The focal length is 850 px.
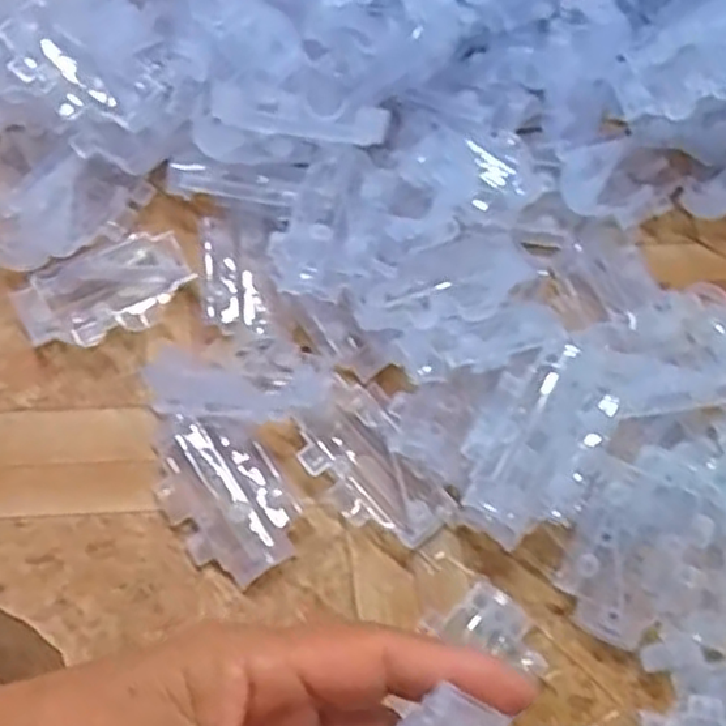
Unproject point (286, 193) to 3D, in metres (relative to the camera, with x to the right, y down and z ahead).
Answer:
(-0.031, -0.069, 0.347)

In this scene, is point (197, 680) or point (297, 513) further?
point (297, 513)

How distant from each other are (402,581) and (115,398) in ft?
0.441

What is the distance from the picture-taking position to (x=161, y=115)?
0.360 meters

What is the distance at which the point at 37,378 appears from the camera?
0.341 meters

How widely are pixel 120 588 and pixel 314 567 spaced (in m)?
0.070

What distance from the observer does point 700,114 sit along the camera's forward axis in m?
0.368

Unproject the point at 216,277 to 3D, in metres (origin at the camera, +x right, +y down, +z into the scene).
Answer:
(-0.061, -0.035, 0.351)

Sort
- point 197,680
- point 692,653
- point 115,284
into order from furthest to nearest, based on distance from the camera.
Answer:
point 115,284
point 692,653
point 197,680

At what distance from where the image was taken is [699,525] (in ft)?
0.971

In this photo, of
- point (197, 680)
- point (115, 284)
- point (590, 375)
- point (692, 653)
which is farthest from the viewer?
point (115, 284)

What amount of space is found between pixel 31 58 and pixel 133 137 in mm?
54

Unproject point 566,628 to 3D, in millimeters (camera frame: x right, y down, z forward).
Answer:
(73, 95, 301)

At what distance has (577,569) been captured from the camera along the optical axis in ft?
0.965

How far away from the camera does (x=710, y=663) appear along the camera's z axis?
287 mm

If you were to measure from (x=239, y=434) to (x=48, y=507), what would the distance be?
0.076 metres

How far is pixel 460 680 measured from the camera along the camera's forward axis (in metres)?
0.220

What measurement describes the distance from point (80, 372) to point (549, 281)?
19.7 cm

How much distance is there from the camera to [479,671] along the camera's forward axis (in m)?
0.221

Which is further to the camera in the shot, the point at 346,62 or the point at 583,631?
the point at 346,62

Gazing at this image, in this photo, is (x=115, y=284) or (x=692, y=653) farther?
(x=115, y=284)

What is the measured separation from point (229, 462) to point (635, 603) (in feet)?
0.506

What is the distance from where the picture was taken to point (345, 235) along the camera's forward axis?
33.3 cm
